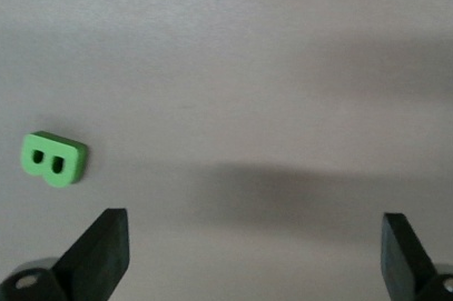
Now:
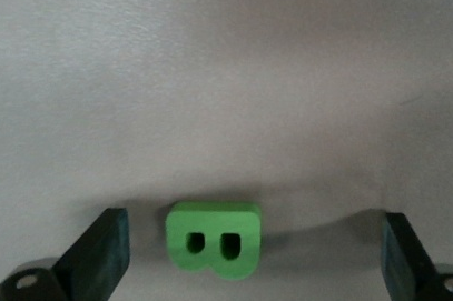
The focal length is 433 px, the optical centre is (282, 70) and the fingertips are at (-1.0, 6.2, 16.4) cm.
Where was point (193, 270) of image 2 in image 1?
[33, 173]
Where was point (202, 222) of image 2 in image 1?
[43, 144]
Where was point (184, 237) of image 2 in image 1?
[31, 151]
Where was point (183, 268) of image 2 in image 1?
[28, 170]
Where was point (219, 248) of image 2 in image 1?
[51, 164]
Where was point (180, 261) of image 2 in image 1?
[25, 166]
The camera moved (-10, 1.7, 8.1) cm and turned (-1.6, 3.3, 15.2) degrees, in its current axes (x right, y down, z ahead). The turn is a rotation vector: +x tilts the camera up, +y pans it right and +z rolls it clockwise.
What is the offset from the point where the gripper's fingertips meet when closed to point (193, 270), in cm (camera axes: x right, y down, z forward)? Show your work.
In image 1: (33, 173)
Lens distortion: small
Without the rotation = (33, 173) rotated by (1.6, -3.3, -15.2) degrees = (37, 230)
Disparity in x = 37 - 193 = -156 px
Pixels from centre = 37 - 282 = -245 px
Depth = (focal length * move right - pixels from centre * move ahead) / disparity = (433 * (-10) - (-245) * 8.1) / (-156) = (-4330 - (-1984.5)) / (-156) = -2345.5 / (-156) = 15.0 cm
Right of the camera ~ -3.2 cm
Down from the camera ~ 7.1 cm
From the fingertips = (right, down, depth) - fingertips = (-3.2, 7.1, 15.0) - (-1.0, 6.2, 16.4) = (-2.2, 0.9, -1.4) cm
Between the fingers? maybe
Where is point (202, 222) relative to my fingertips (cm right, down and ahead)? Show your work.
In image 1: (43, 144)
Lens distortion: small
Without the rotation = (43, 144) rotated by (1.6, -3.3, -15.2) degrees = (39, 199)
Disparity in x = 39 - 202 = -163 px
Pixels from centre = 39 - 282 = -243 px
Depth = (focal length * move right - pixels from centre * move ahead) / disparity = (433 * (-10) - (-243) * 8.1) / (-163) = (-4330 - (-1968.3)) / (-163) = -2361.7 / (-163) = 14.5 cm
Right of the camera = (x - centre x) * depth / focal length = (202 - 282) * 14.5 / 433 = -2.7 cm
Down from the camera = (y - centre y) * depth / focal length = (222 - 70) * 14.5 / 433 = 5.1 cm
From the fingertips = (right, down, depth) - fingertips = (-2.7, 5.1, 14.5) - (-1.0, 6.2, 16.4) = (-1.7, -1.1, -1.9) cm
Between the fingers? maybe
